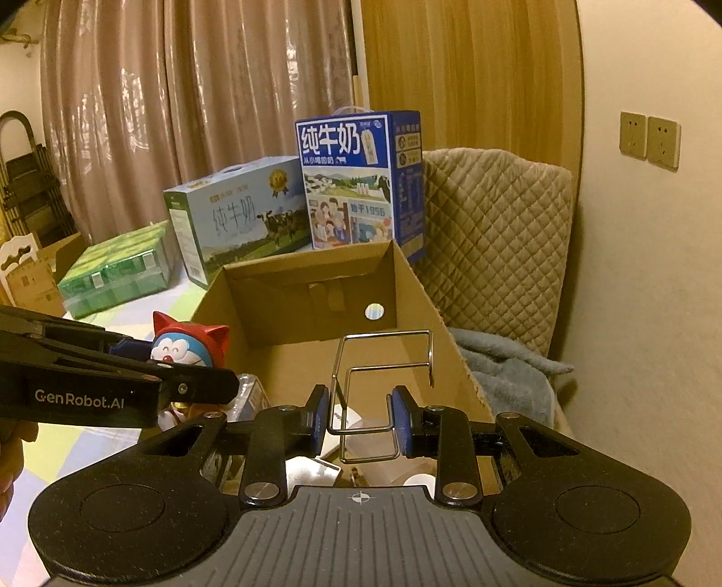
what depth is the green pack at (118, 271) at

57.2 cm

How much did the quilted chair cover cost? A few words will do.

Can't tell from the photo.

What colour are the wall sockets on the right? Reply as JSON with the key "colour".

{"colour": "beige"}

What's the range from the camera to the grey blanket at (506, 375)?

67.5 cm

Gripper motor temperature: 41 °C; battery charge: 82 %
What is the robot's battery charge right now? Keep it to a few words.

82 %

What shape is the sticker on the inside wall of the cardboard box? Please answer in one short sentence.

The sticker is round.

What depth would a depth sensor at the camera report for the quilted chair at (492, 235)?

66.9 cm

